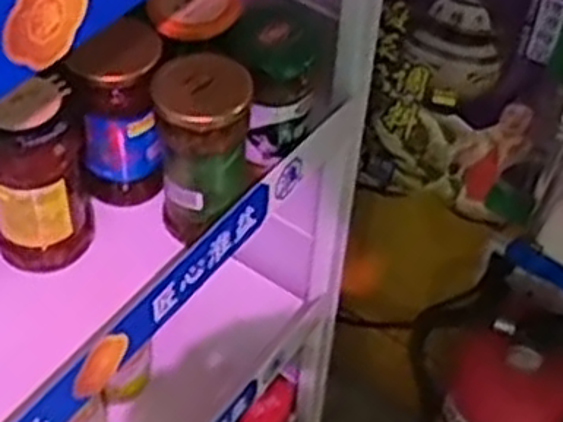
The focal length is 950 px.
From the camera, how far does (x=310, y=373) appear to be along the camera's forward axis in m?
1.045

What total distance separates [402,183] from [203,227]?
29.2 centimetres

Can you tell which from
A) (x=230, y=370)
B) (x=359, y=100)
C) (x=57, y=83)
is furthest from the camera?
(x=230, y=370)

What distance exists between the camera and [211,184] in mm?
652

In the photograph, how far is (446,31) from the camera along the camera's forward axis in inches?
32.32

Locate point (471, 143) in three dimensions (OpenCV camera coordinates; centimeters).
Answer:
(17.5, -6.2, 86.4)

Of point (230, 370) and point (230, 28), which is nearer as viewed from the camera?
point (230, 28)

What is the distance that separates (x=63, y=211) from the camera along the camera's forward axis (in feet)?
2.110

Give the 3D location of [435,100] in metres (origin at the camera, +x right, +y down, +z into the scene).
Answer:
(0.140, -0.101, 0.858)

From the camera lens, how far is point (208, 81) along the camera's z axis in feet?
2.004

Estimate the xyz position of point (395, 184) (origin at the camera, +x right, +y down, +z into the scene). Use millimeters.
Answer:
(111, -25, 918)

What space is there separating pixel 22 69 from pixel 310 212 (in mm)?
503

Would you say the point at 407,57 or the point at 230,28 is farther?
the point at 407,57

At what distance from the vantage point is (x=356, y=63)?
28.80 inches

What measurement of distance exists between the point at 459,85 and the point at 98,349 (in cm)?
41.6

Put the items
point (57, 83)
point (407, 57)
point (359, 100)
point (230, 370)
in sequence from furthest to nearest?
point (230, 370), point (407, 57), point (359, 100), point (57, 83)

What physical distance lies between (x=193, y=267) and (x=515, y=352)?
1.163ft

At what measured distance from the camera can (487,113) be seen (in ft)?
2.777

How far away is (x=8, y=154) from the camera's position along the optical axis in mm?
588

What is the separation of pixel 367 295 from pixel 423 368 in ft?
0.693

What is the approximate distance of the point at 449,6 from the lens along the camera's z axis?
80.9 centimetres

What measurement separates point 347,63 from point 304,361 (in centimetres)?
40.1
